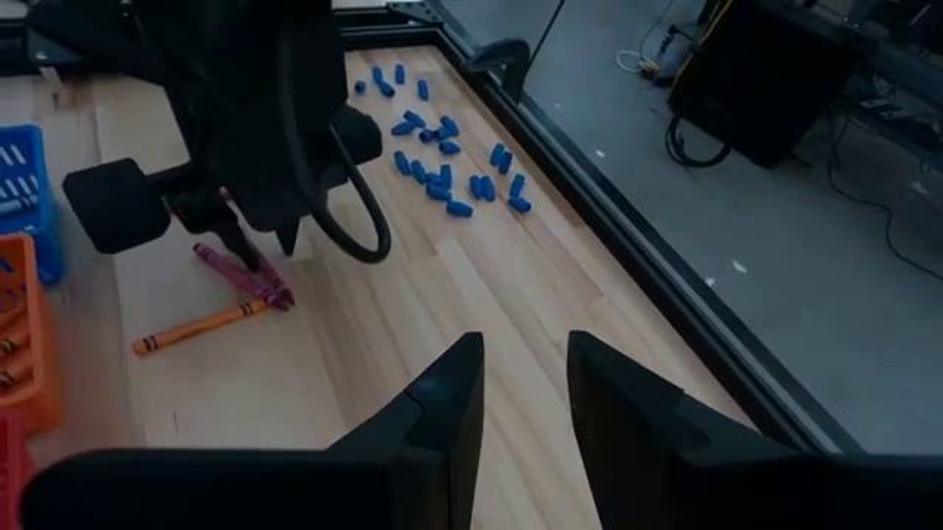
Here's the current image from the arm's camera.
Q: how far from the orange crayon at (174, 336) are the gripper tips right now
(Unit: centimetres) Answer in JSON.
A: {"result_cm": 29.9}
